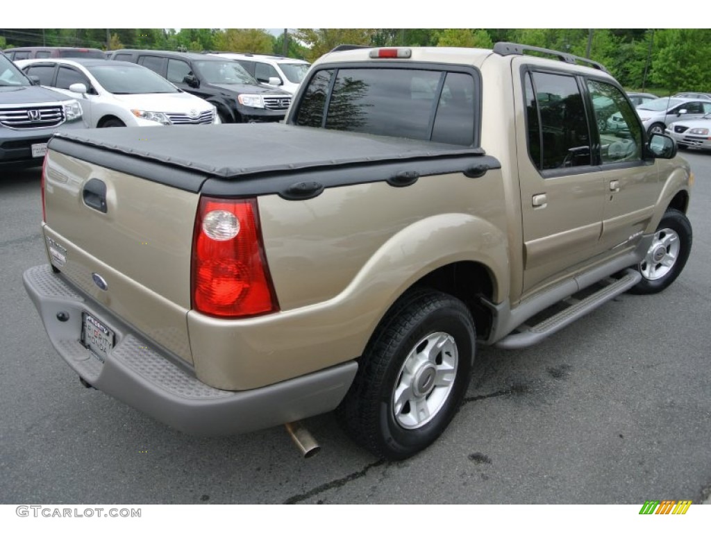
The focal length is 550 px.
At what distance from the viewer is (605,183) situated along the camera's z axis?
3494mm

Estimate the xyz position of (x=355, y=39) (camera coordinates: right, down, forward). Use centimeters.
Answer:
(-2, -1099, 2678)

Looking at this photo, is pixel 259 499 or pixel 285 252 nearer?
pixel 285 252

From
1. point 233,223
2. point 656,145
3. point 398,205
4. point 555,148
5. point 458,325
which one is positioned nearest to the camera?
point 233,223

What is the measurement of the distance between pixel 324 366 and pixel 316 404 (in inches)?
6.3

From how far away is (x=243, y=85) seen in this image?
12.4m

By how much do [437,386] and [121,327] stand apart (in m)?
1.50

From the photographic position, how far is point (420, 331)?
7.95 ft

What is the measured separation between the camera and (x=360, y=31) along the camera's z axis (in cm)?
2719

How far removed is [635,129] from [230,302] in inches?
133

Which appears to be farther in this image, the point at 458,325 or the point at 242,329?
the point at 458,325

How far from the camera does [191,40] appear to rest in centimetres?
6009

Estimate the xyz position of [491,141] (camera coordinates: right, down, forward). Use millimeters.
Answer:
(679, -624, 2750)

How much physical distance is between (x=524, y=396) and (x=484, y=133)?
155 cm

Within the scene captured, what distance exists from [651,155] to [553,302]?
148cm

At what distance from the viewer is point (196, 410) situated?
191 centimetres

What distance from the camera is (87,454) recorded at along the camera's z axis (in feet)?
8.52

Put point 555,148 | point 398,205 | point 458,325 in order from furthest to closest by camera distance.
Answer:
point 555,148 > point 458,325 > point 398,205

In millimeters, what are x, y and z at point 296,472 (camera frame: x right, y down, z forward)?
(-275, 955, 2562)

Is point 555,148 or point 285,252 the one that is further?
point 555,148

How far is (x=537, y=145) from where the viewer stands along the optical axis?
2.97 meters

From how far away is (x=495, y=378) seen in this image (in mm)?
3426

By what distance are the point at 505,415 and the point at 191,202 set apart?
6.88ft
